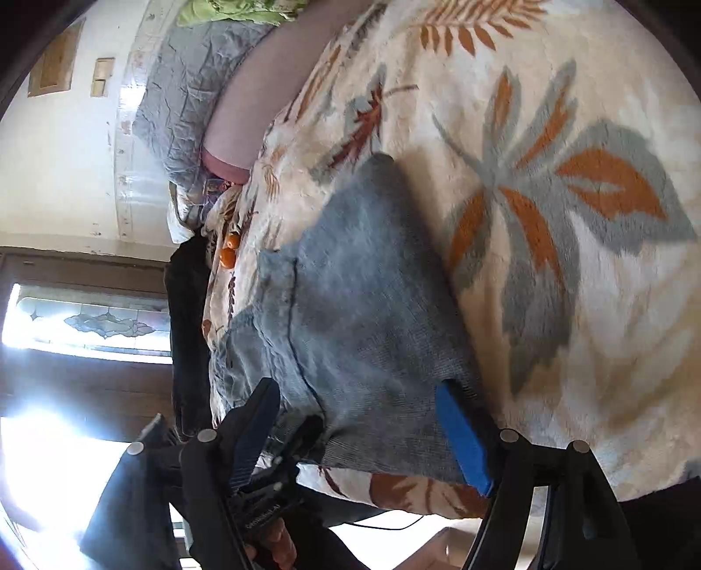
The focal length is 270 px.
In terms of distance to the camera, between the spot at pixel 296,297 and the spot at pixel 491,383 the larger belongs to the spot at pixel 296,297.
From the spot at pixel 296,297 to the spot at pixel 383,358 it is 102 millimeters.
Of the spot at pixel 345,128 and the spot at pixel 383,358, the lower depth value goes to the spot at pixel 383,358.
